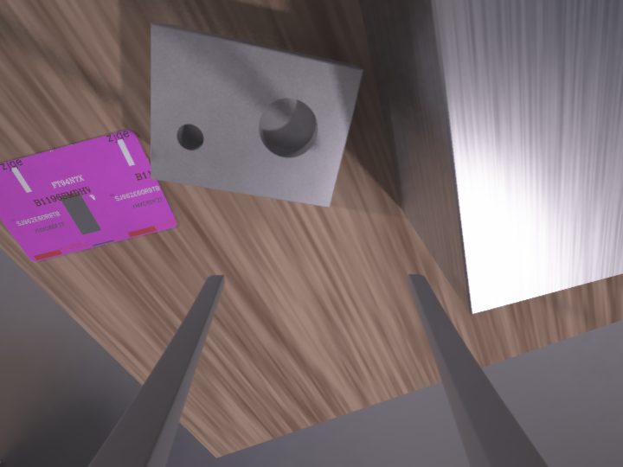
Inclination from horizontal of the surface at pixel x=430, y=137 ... 90°
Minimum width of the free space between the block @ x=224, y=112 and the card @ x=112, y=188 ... 1 cm
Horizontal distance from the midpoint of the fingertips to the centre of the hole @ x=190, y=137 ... 6 cm
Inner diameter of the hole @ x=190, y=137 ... 1 cm
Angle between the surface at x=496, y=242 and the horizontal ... 0°
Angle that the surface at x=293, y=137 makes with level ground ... 0°
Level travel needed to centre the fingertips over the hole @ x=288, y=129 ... 4 cm
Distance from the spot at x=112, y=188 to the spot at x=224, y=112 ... 8 cm
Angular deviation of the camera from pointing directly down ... 29°
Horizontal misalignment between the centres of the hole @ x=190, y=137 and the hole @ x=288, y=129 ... 4 cm
